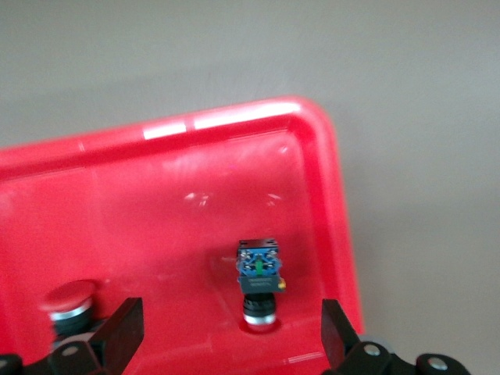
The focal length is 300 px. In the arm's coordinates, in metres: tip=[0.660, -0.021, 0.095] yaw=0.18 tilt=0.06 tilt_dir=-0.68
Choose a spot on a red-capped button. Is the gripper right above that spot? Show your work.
Red-capped button: pixel (70, 301)
Going straight down, the gripper lands at: (235, 249)
Error right in the image ≈ -0.133 m
Error up in the image ≈ -0.034 m
Image right, in the arm's axes = (cos(yaw), sin(yaw)) = (cos(0.18), sin(0.18)) = (0.984, 0.179)
Image up, in the arm's axes = (-sin(yaw), cos(yaw)) = (-0.179, 0.984)
Move = error right * image right + error up * image up = -0.133 * (0.984, 0.179) + (-0.034) * (-0.179, 0.984) = (-0.125, -0.057) m
Goal = tip + move = (0.660, -0.021) + (-0.125, -0.057) = (0.535, -0.078) m
Length of the move = sqrt((-0.125)^2 + (-0.057)^2) = 0.137 m
Lined up (within 0.02 m)? 0.137 >= 0.02, so no
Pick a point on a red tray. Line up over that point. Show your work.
Red tray: pixel (233, 117)
Going straight down, the gripper lands at: (235, 249)
Error right in the image ≈ 0.001 m
Error up in the image ≈ 0.108 m
Image right, in the arm's axes = (cos(yaw), sin(yaw)) = (cos(0.18), sin(0.18)) = (0.984, 0.179)
Image up, in the arm's axes = (-sin(yaw), cos(yaw)) = (-0.179, 0.984)
Move = error right * image right + error up * image up = 0.001 * (0.984, 0.179) + 0.108 * (-0.179, 0.984) = (-0.018, 0.106) m
Goal = tip + move = (0.660, -0.021) + (-0.018, 0.106) = (0.642, 0.085) m
Length of the move = sqrt((-0.018)^2 + 0.106^2) = 0.108 m
Lined up before the move (within 0.02 m)? 0.108 >= 0.02, so no
